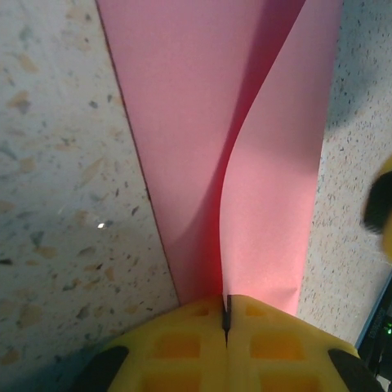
Input: What lateral offset do the fingertips have to make up to be aligned with the paper at pixel (207,122)? (in cm)
Output: Seen from the wrist camera, the paper at pixel (207,122) is offset from the fingertips by 0.5 cm to the left.
Input: Which vertical way does the arm shift, in its camera's picture, to aim straight at the paper at pixel (207,122)?
Output: To line up on the paper at pixel (207,122), the camera view shows the gripper should go up.
Input: Compute the distance along the gripper's forward axis from the finger tips to the paper at pixel (207,122). (in cm)
Output: The approach-axis offset between the TCP and the paper at pixel (207,122) is 0.8 cm.
